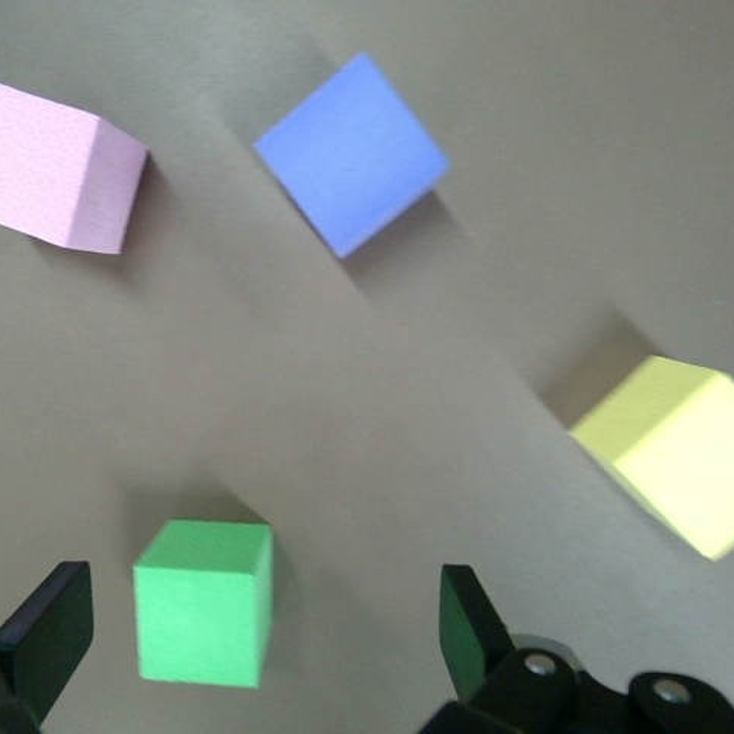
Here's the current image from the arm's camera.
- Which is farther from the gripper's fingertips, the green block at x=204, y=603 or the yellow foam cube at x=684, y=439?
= yellow foam cube
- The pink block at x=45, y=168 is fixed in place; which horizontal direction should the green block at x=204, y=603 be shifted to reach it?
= left
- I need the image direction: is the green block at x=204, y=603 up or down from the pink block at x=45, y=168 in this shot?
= down
